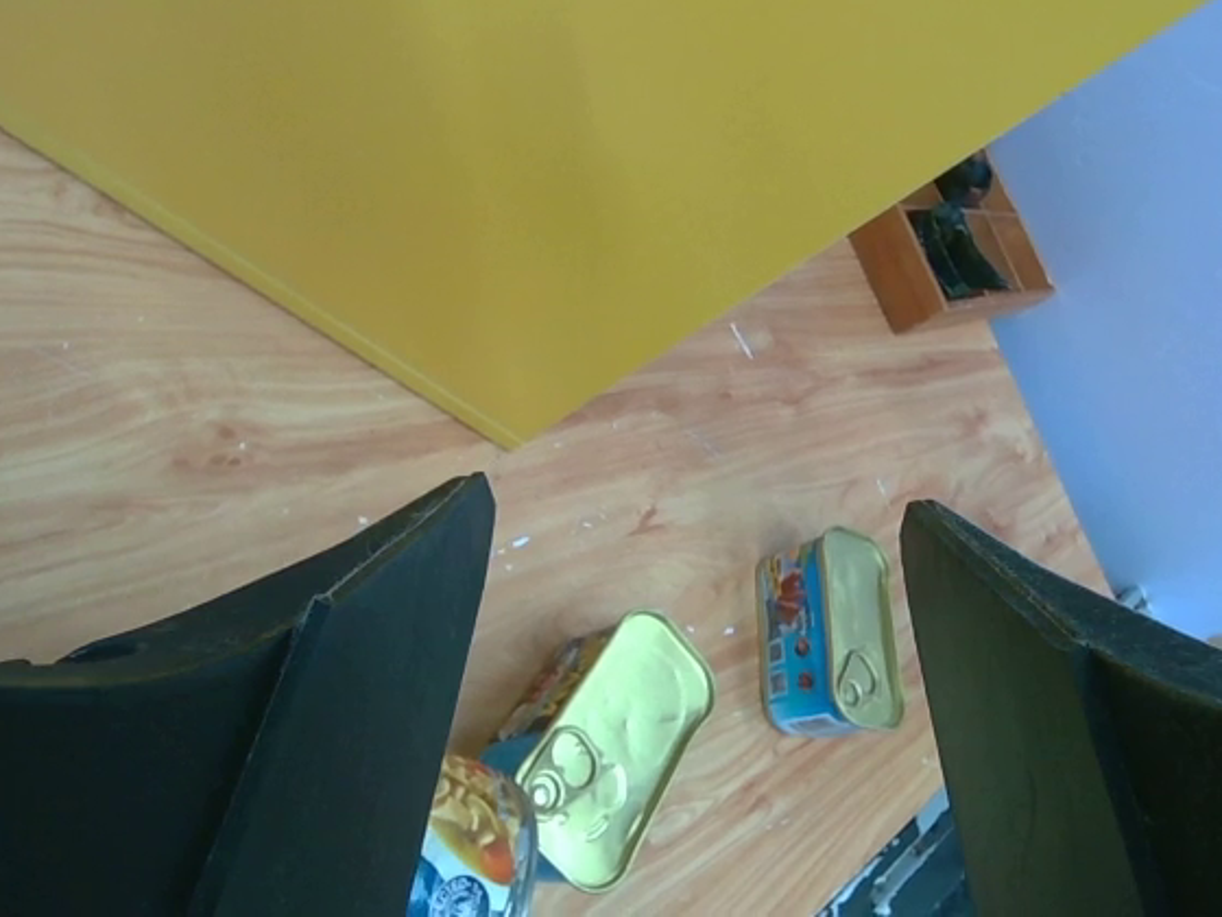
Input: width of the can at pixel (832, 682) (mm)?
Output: 69 millimetres.
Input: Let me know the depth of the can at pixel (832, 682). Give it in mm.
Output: 402 millimetres.
